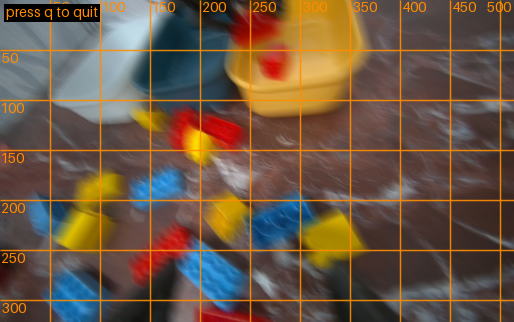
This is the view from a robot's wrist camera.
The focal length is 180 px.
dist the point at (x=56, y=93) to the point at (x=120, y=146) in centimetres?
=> 15.5 centimeters
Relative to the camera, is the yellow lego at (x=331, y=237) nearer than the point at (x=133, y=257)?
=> yes
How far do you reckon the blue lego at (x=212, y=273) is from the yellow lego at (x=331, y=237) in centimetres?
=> 11.6 centimeters
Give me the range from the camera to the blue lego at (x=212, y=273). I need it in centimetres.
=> 17.6 centimeters
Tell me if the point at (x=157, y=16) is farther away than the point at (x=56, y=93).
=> yes
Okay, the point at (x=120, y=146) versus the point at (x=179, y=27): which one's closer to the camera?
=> the point at (x=120, y=146)
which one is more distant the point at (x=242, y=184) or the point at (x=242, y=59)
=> the point at (x=242, y=59)
